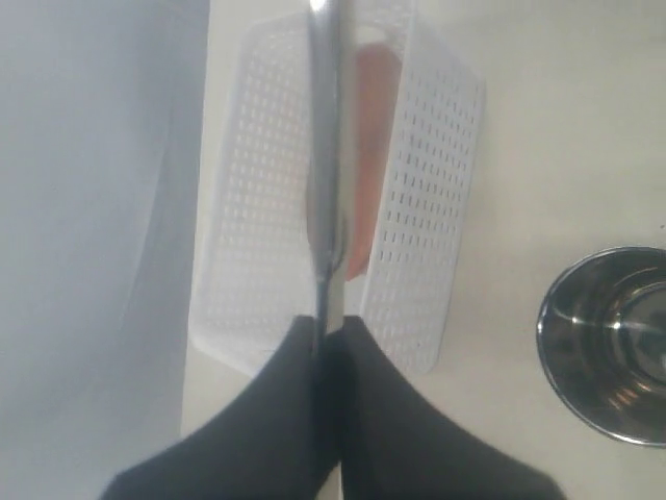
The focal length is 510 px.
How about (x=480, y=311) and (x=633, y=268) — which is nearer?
(x=633, y=268)

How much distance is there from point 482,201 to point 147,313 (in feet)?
1.470

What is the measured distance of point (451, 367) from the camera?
0.310 m

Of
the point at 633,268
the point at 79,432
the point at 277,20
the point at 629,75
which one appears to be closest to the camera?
the point at 633,268

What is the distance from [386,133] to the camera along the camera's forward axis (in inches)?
12.80

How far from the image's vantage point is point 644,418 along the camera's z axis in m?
0.173

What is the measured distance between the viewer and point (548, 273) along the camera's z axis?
0.276 m

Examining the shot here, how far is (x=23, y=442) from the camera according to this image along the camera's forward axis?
526 millimetres

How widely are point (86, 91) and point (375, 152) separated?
40.8 cm

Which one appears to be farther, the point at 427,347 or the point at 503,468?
the point at 427,347

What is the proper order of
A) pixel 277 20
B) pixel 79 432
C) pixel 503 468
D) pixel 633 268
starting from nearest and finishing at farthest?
1. pixel 503 468
2. pixel 633 268
3. pixel 277 20
4. pixel 79 432

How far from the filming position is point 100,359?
0.576 metres

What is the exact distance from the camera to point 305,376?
8.7 cm

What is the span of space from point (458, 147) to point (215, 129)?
314mm

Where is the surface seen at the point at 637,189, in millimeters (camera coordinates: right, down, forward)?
(148, -19, 251)

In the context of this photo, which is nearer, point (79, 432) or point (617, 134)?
point (617, 134)

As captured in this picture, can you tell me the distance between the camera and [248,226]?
0.372 metres

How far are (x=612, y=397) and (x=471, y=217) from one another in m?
0.142

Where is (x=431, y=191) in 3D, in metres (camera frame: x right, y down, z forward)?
(0.053, -0.019, 0.271)

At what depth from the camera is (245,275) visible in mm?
370

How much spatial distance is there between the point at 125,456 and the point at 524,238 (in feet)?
1.711

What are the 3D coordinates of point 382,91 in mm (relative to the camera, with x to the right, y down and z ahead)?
(32, -86, 325)

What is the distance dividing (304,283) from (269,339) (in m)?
0.061
